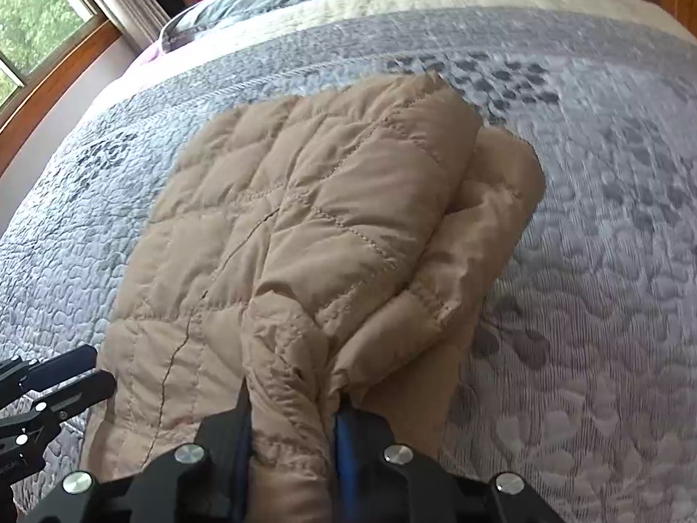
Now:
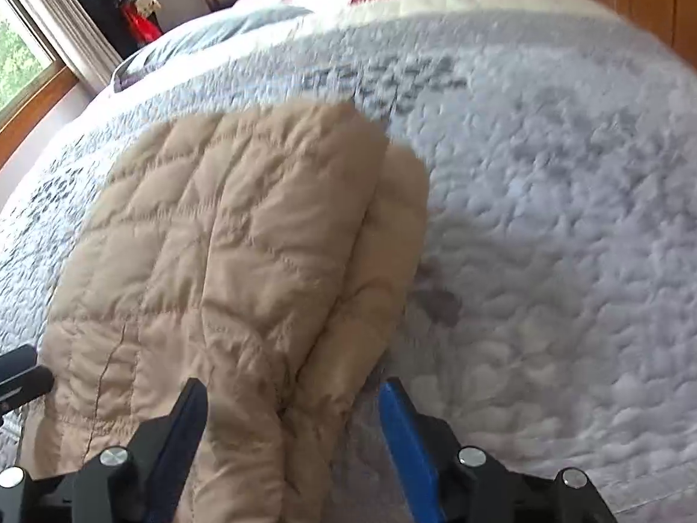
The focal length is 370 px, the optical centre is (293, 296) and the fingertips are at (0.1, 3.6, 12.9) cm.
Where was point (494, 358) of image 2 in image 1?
[570, 405]
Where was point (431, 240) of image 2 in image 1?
[526, 278]
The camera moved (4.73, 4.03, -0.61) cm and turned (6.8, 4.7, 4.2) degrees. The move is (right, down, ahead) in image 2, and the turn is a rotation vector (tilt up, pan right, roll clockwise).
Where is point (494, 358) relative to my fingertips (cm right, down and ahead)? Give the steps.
Match in image 1: (570, 405)
Lens distortion: too large to triangulate
Estimated depth ≈ 18.2 cm
Right of the camera ≈ 11.2 cm
Down from the camera ≈ 3.5 cm
From the fingertips = (right, down, depth) - fingertips = (11.2, 3.5, 18.2) - (0.1, 3.6, 12.9) = (11.1, -0.1, 5.3) cm
Between the fingers? no
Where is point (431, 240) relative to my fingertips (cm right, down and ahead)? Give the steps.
Match in image 1: (526, 278)
Lens distortion: significant, but it mostly cancels in the depth
Without the rotation = (526, 278) rotated by (-6.8, -4.7, -4.2) degrees = (485, 307)
Parallax in y = 307 - 240 = 67 px
Pixels from centre = 307 - 296 = 11 px
Depth = (focal length * move down - pixels from centre * move ahead) / parallax = (370 * 4.03 - 11 * (-0.61)) / 67 = (1491.1 - (-6.71)) / 67 = 1497.81 / 67 = 22.4 cm
Right of the camera ≈ 8.9 cm
Down from the camera ≈ -3.6 cm
From the fingertips = (right, down, depth) - fingertips = (8.9, -3.6, 22.4) - (0.1, 3.6, 12.9) = (8.8, -7.2, 9.5) cm
Between the fingers? no
